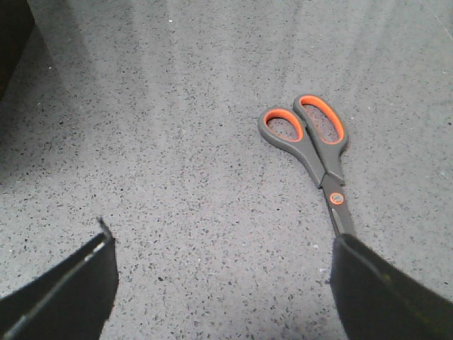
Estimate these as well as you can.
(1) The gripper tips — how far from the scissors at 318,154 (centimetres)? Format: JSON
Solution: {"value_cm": 21.1}
